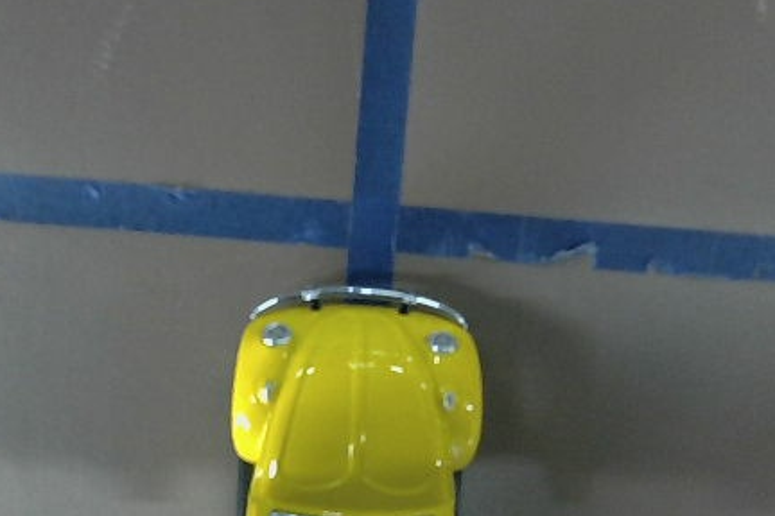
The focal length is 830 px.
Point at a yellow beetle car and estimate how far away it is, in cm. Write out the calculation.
Location: (356, 396)
Edge pixels: (246, 489), (456, 493)
Apparent size = √((456 − 246)² + (493 − 489)²) = 210 px
True size ≈ 3.7 cm
Depth = focal length × true size ÷ apparent size = 830 × 3.7 ÷ 210 = 14.6 cm
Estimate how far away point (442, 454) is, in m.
0.148
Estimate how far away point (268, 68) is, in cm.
16.7
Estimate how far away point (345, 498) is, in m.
0.145
